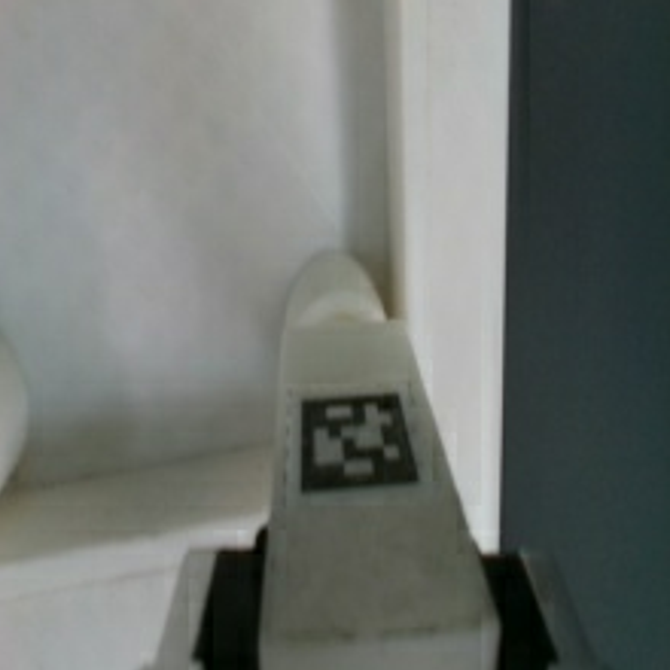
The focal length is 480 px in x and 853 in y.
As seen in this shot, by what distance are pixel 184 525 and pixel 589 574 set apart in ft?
0.499

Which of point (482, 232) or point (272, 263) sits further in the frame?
point (272, 263)

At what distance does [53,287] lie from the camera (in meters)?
0.152

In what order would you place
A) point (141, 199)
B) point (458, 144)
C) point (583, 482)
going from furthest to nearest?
point (583, 482) > point (141, 199) > point (458, 144)

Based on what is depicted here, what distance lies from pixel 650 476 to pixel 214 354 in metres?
0.163

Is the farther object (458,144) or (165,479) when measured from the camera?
(165,479)

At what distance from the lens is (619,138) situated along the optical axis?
15.7cm

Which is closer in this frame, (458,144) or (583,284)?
(458,144)

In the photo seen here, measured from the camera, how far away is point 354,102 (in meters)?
0.148

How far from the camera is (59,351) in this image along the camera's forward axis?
0.511 feet

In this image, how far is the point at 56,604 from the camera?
0.142 metres

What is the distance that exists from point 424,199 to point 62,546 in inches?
4.69

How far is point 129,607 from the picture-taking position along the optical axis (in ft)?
0.469

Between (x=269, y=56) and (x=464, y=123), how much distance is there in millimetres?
59

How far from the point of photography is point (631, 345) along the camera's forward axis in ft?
0.562

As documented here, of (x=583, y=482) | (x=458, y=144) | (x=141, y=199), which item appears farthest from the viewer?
(x=583, y=482)

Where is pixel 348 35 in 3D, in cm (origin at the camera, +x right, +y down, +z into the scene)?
(0.4, -5.1, 14.4)

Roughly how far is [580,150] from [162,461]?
0.495ft

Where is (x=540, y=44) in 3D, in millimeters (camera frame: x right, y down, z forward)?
(64, -51, 150)

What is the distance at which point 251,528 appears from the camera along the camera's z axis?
0.143 meters

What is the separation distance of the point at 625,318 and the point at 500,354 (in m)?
0.063

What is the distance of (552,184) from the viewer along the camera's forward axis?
15.9 centimetres

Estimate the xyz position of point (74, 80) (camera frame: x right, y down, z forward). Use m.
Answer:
(-0.076, -0.042, 0.141)
